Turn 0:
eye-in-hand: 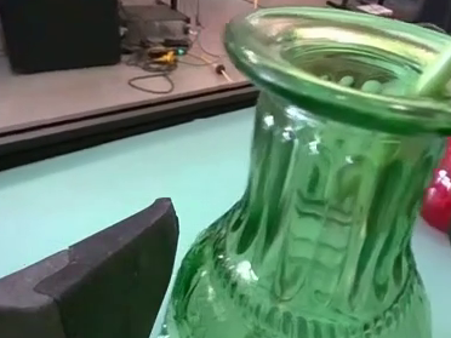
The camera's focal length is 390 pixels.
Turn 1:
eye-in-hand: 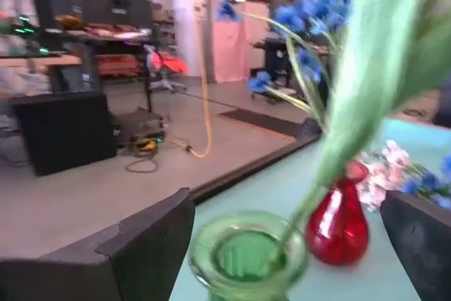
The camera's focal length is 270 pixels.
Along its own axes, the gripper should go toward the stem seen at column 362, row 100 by 20 millimetres right and 42 millimetres up.
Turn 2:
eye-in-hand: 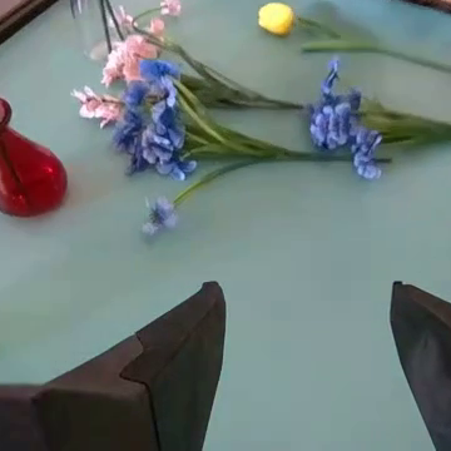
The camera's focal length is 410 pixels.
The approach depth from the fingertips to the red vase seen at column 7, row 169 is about 227 millimetres.
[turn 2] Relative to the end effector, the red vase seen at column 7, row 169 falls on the left.
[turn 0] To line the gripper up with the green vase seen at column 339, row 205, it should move 1 millimetre right and 21 millimetres up.
